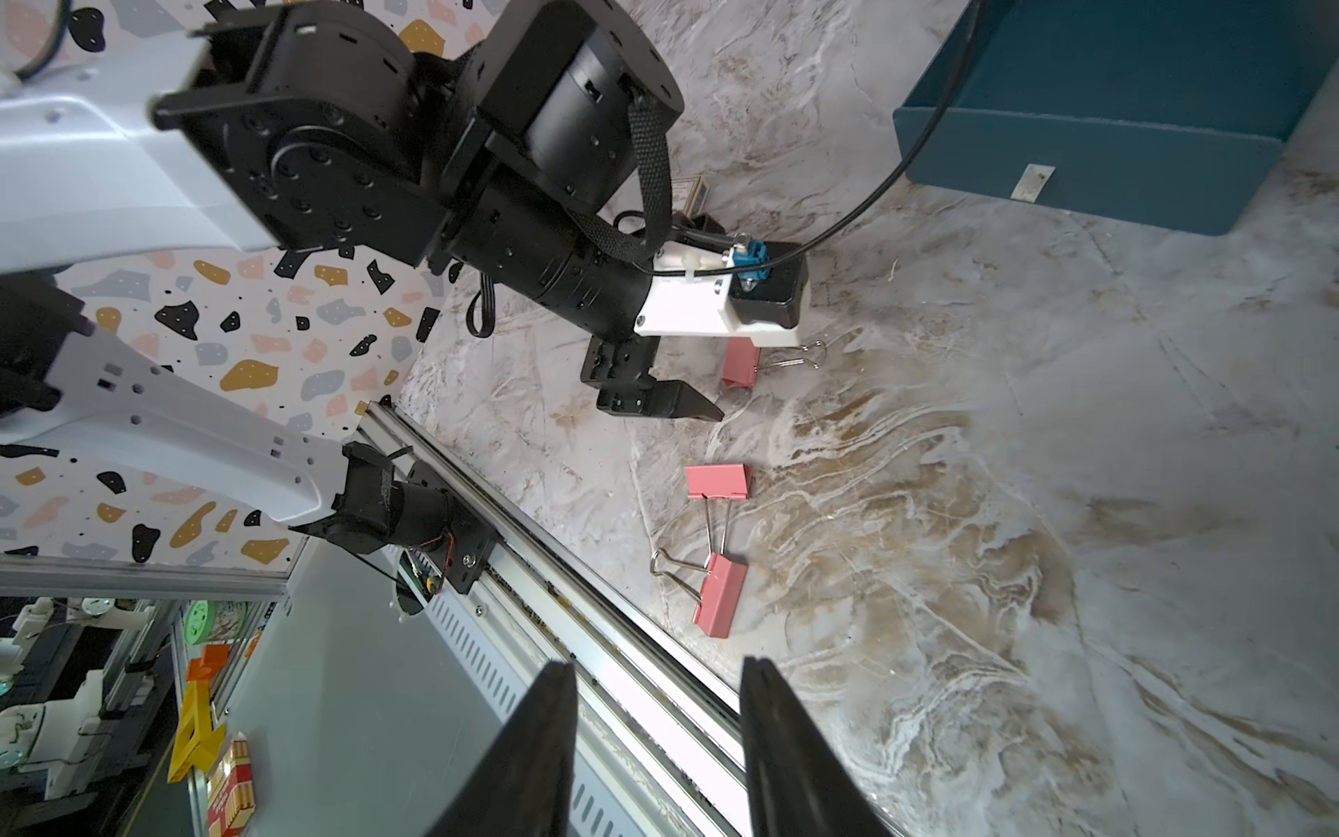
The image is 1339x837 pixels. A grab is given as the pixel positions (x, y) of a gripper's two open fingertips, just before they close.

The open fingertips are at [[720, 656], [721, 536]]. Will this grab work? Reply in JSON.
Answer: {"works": true}

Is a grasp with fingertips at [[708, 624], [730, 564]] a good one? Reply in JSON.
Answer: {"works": false, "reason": "too_narrow"}

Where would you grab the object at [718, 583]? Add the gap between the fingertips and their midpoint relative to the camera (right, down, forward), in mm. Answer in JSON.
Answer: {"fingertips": [[699, 644], [742, 543]], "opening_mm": 74, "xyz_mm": [45, 121, 342]}

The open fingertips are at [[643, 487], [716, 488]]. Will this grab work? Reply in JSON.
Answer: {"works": false, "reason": "finger_hits_object"}

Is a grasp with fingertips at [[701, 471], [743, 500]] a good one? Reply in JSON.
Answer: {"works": false, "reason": "too_narrow"}

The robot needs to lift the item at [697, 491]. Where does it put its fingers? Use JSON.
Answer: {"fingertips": [[720, 515], [721, 456]]}

